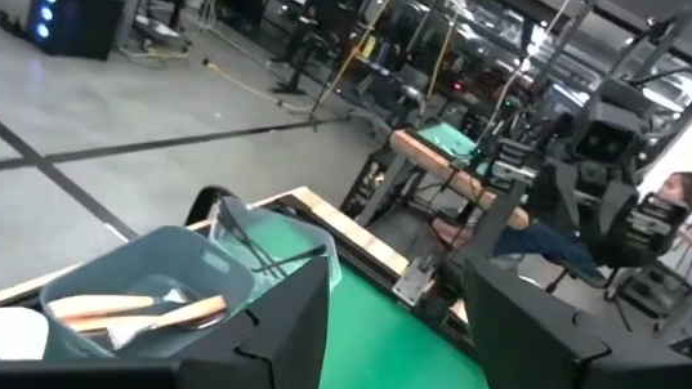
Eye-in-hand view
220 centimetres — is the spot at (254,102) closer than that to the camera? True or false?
False.
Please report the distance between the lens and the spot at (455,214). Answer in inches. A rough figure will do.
123 inches.
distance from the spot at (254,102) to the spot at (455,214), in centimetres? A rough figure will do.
220 centimetres.
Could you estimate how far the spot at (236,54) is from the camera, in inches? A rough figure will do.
204 inches.
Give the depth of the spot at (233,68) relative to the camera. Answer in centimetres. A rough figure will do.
468 centimetres.
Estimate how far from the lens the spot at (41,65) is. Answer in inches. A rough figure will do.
107 inches.
